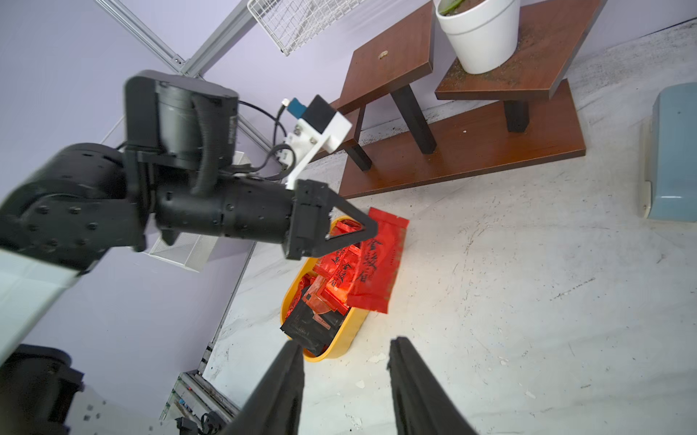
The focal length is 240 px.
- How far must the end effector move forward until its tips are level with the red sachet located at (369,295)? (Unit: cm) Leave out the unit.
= 14.7
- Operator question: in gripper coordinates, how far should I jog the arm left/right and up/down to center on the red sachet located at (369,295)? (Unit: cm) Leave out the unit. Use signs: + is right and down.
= [2.7, 11.5]
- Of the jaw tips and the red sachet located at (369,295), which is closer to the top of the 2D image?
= the red sachet located at (369,295)
